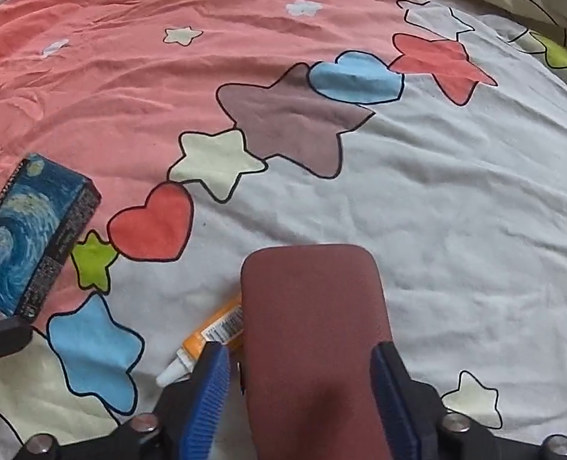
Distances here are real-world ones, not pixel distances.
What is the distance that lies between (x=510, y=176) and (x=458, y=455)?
6.95 inches

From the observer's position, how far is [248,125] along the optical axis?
8.37 inches

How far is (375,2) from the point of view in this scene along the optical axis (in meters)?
0.272

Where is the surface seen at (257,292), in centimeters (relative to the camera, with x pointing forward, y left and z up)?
(14.6, 1.0, -2.5)

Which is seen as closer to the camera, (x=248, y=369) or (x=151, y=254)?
(x=248, y=369)

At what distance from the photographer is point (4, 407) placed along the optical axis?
147mm

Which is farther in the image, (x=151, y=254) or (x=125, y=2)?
(x=125, y=2)

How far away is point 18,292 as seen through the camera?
0.364 ft

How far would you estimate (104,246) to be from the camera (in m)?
0.183

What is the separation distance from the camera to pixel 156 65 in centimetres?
23.9

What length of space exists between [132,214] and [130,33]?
189 millimetres

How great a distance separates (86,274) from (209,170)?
88mm

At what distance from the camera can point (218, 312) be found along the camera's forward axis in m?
0.154

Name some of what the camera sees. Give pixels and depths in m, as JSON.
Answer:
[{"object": "maroon flat case", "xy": [312, 361], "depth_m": 0.132}]

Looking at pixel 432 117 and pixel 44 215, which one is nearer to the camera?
pixel 44 215

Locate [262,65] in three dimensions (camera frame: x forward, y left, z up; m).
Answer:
(0.233, 0.015, 0.112)

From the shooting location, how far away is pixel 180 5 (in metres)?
0.278

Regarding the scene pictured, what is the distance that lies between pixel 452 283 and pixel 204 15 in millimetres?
276
